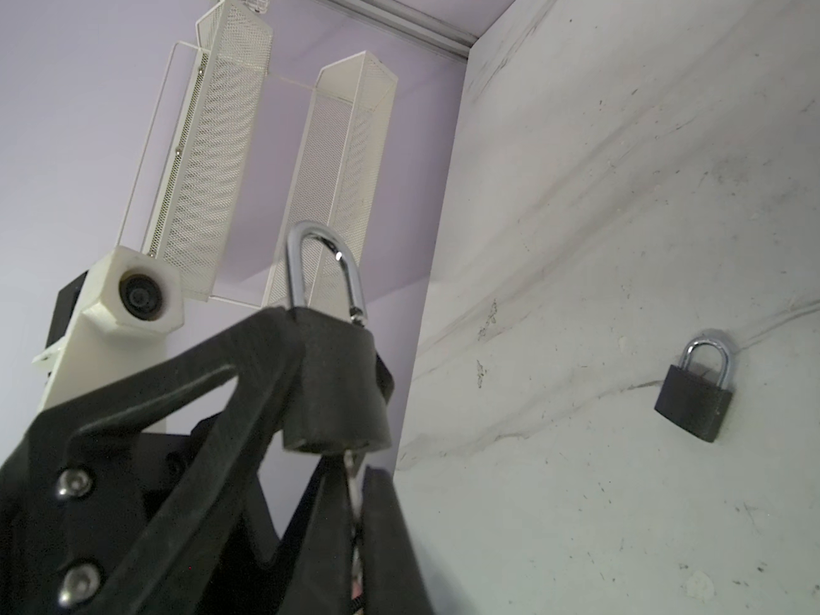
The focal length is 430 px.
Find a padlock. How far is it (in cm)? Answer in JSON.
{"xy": [695, 401], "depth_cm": 23.5}
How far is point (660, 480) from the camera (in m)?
0.255
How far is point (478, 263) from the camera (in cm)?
51.1
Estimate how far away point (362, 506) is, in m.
0.084
